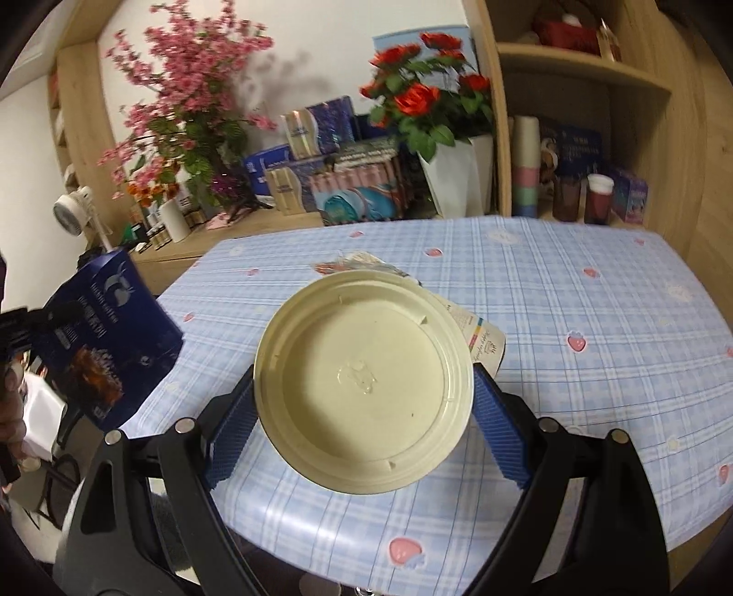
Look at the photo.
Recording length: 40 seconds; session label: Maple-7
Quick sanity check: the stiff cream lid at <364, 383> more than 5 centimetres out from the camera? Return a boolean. true
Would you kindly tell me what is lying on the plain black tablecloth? The tablecloth is actually light blue and checked, with a piece of printed paper or card lying on it behind the round object.
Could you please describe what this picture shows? A gripper holds a round cream lid-like object above a table with a patterned cloth, with boxes, flowers in vases and wooden shelves behind it, and a dark blue package held up at the left.
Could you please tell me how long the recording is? 40 seconds
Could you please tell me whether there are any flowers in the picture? Yes, there are flowers at the back of the scene.
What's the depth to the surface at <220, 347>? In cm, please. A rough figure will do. 37 centimetres
